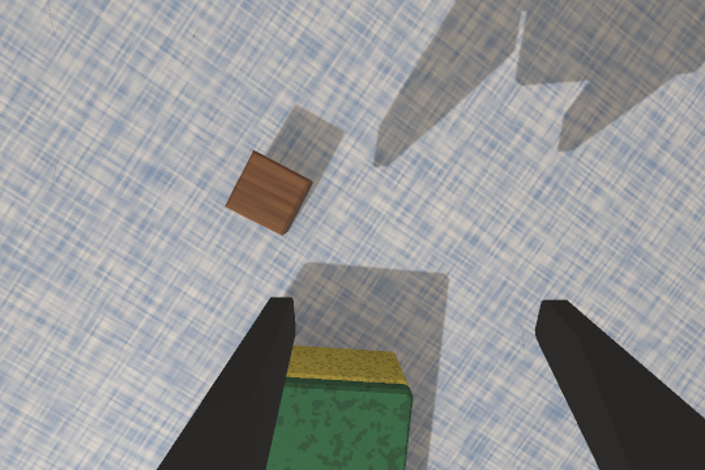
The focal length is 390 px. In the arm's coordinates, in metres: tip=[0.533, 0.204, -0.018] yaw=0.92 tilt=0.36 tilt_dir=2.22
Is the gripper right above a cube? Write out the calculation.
Cube: at (269, 193)
Where the gripper would land: (385, 274)
Error right in the image ~ -0.042 m
Error up in the image ~ 0.032 m
Image right, in the arm's axes = (cos(yaw), sin(yaw)) = (cos(0.92), sin(0.92)) = (0.606, 0.796)
Image up, in the arm's axes = (-sin(yaw), cos(yaw)) = (-0.796, 0.606)
Move = error right * image right + error up * image up = -0.042 * (0.606, 0.796) + 0.032 * (-0.796, 0.606) = (-0.051, -0.014) m
New position = tip + move = (0.533, 0.204) + (-0.051, -0.014) = (0.482, 0.190) m
Length of the move = sqrt((-0.051)**2 + (-0.014)**2) = 0.053 m
Lined up (within 0.02 m)? 0.053 >= 0.02, so no
